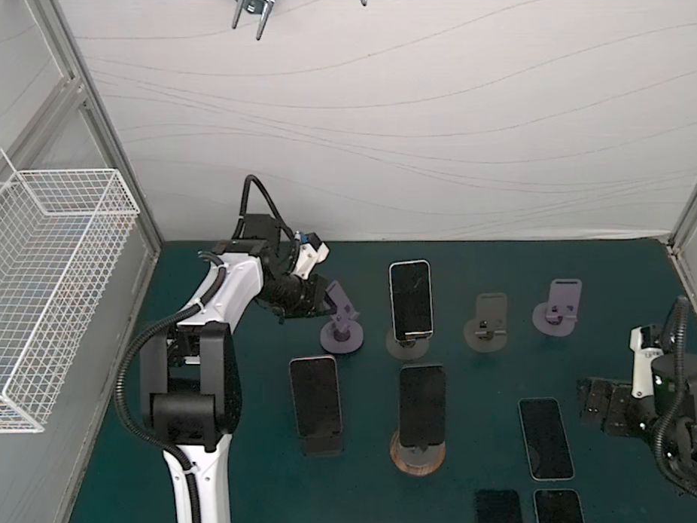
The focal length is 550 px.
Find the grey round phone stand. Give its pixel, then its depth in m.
(485, 331), 1.041 m
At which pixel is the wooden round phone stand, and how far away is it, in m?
(415, 461), 0.911 m
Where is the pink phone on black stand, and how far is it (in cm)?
(313, 383), 84.4 cm
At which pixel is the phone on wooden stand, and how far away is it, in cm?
(422, 386), 82.5 cm
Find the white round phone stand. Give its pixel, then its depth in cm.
(411, 347), 106.5 cm
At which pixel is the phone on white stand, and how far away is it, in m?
(409, 281), 0.980 m
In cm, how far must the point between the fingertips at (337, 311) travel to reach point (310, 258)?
11.3
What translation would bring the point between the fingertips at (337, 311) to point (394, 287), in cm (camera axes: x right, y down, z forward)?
10.3, -4.4, -2.2
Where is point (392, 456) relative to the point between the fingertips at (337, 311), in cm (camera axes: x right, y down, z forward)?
10.1, 23.8, -8.8
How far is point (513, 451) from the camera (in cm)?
92.7
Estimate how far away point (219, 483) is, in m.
0.64
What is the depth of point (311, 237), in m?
0.97
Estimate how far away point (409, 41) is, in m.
0.93
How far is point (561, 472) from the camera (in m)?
0.89
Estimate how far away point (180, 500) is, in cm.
61.6
